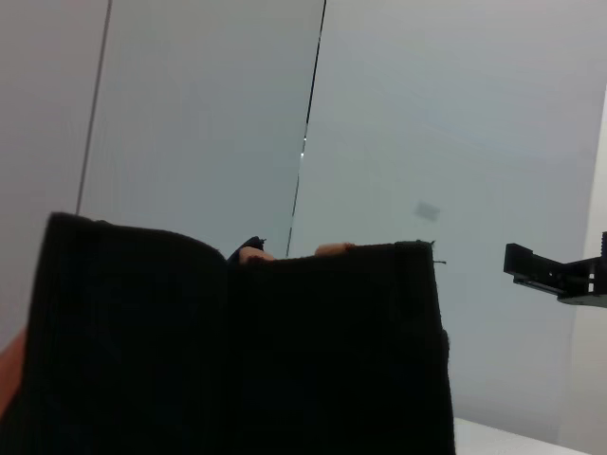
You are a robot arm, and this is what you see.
From the camera's viewpoint, the closer of the spot at pixel column 180, row 157 and the spot at pixel column 307, row 113 is the spot at pixel column 180, row 157.
The z-distance from the camera to the spot at pixel column 72, row 75 is 48.0 cm.
The vector from the spot at pixel column 307, row 113 to the spot at pixel column 388, row 238 has a length of 22.4 cm.
Subtracting the depth of the spot at pixel column 190, row 102 from that of the spot at pixel column 415, row 74 gives 21.5 cm.
